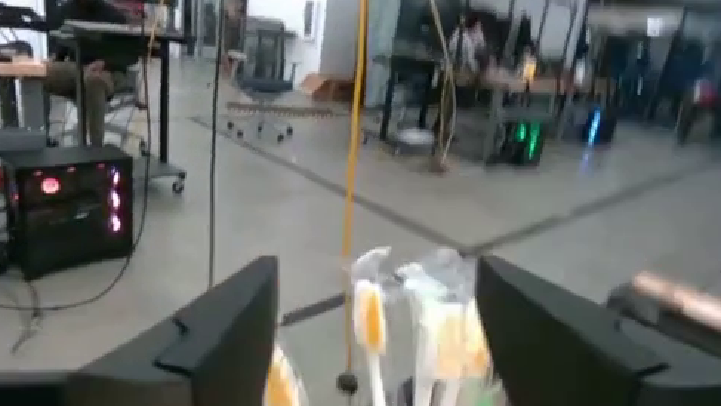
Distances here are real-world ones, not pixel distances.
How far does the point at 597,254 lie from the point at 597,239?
26.3 cm

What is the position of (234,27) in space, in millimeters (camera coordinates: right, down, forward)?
(-1443, -2005, 5338)

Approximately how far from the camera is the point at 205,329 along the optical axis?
0.228 feet

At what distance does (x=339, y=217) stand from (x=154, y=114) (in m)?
1.504

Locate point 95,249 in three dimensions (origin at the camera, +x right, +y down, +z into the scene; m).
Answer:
(-1.177, 0.208, 2.058)

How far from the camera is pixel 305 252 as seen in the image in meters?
2.468

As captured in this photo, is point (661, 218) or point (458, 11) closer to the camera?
point (661, 218)

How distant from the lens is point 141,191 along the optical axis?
110.23 inches

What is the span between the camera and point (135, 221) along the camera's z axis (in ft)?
7.836

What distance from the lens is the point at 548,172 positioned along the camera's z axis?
14.970ft

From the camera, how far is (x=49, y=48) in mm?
2467

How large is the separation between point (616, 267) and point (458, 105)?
2395mm

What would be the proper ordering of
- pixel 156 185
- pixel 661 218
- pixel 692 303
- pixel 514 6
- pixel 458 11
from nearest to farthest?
pixel 692 303 < pixel 156 185 < pixel 661 218 < pixel 458 11 < pixel 514 6

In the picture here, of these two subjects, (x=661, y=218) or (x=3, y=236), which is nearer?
(x=3, y=236)

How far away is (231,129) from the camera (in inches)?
178.75

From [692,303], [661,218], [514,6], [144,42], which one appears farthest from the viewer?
[514,6]

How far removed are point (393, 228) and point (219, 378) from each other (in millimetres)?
2840

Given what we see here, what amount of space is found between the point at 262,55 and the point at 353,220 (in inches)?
115.59

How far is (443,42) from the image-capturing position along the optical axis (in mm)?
4404

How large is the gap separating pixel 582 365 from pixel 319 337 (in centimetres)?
182.8

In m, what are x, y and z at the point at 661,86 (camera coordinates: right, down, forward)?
(3.433, -1.334, 5.632)

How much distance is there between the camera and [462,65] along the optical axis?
4543 mm

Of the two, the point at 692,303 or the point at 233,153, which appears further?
the point at 233,153
